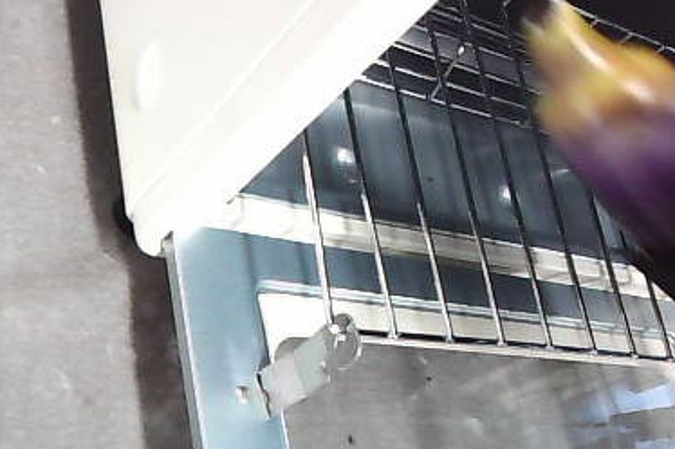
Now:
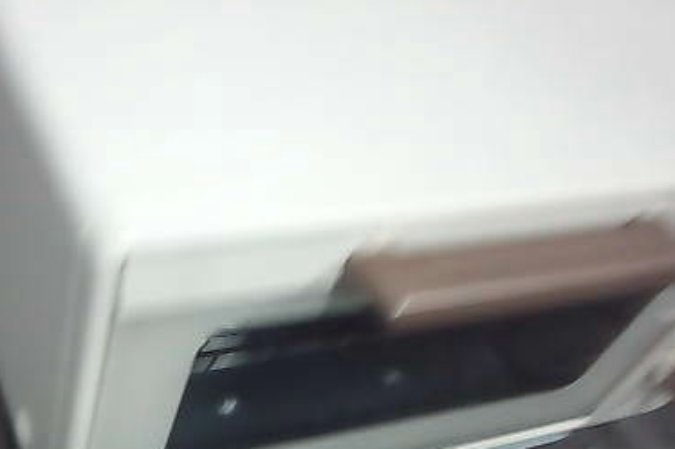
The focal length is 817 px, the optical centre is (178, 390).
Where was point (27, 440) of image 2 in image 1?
[145, 100]
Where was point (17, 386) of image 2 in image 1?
[152, 20]
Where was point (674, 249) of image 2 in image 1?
out of view
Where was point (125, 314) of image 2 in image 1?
out of view
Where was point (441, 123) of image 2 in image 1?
out of view
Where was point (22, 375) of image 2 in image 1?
[177, 3]
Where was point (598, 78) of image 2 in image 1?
out of view
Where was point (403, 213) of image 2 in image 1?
out of view
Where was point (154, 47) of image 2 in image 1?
out of view
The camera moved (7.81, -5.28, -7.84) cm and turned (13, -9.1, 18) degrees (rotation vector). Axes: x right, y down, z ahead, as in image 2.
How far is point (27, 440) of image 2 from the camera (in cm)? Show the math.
Match in image 1: (145, 100)
Lens distortion: small
Corrected for the turn = (145, 100) rotated by (-13, 9.1, -18) degrees = (216, 297)
Parallax in x = 216 − 27 = 189 px
Pixels from centre = 216 − 178 = 38 px
Depth = (focal length × move right − pixels from centre × move ahead) ÷ parallax = (817 × 7.81 − 38 × (-7.84)) ÷ 189 = (6380.77 − (-297.92)) ÷ 189 = 6678.69 ÷ 189 = 35.3 cm
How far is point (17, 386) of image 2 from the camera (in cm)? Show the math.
Match in image 1: (152, 20)
Lens distortion: small
Corrected for the turn = (152, 20) rotated by (-13, 9.1, -18) degrees = (200, 228)
Parallax in x = 200 − 17 = 183 px
Pixels from centre = 200 − 178 = 22 px
Depth = (focal length × move right − pixels from centre × move ahead) ÷ parallax = (817 × 7.81 − 22 × (-7.84)) ÷ 183 = (6380.77 − (-172.48)) ÷ 183 = 6553.25 ÷ 183 = 35.8 cm
